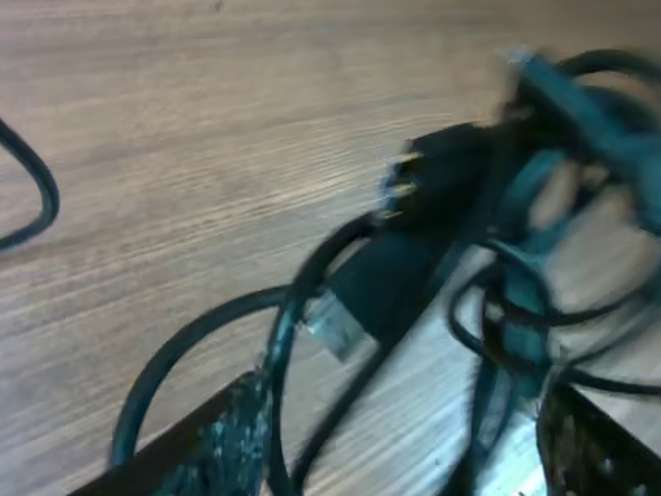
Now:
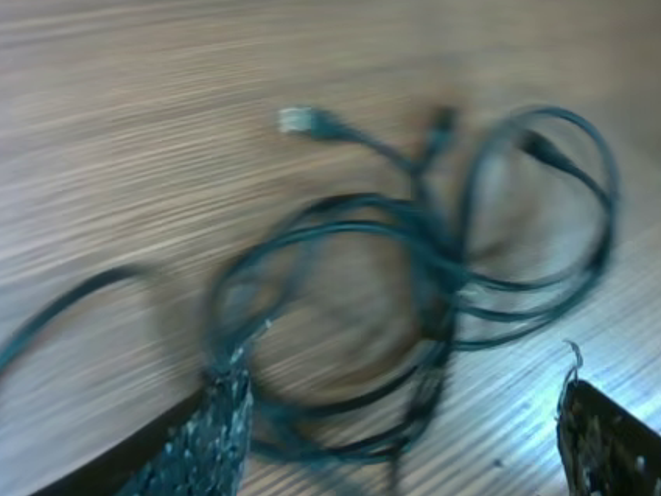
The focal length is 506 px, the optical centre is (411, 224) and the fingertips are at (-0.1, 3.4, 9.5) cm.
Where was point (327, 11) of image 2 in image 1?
[222, 64]
